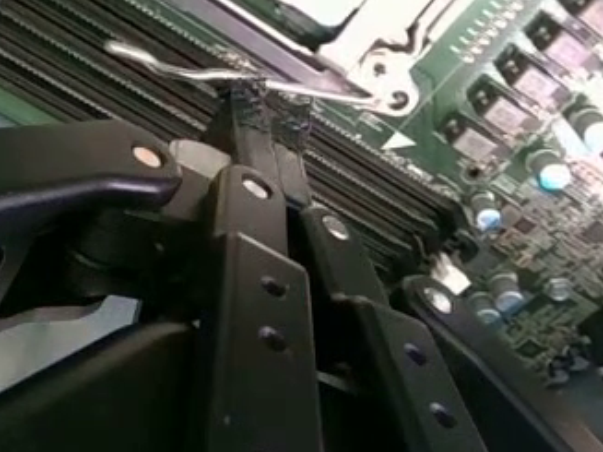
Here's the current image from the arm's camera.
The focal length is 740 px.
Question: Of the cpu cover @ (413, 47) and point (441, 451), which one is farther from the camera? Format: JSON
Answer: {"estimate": "cpu cover @ (413, 47)"}

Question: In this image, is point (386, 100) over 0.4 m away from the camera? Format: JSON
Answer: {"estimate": false}

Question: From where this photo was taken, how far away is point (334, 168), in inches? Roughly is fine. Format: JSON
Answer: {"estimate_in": 8}

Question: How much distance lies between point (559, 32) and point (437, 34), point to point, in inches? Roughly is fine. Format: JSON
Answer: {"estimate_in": 1}

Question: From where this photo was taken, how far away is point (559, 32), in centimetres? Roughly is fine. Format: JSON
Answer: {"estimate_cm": 18}

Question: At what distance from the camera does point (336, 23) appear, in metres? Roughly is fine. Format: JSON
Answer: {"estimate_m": 0.17}

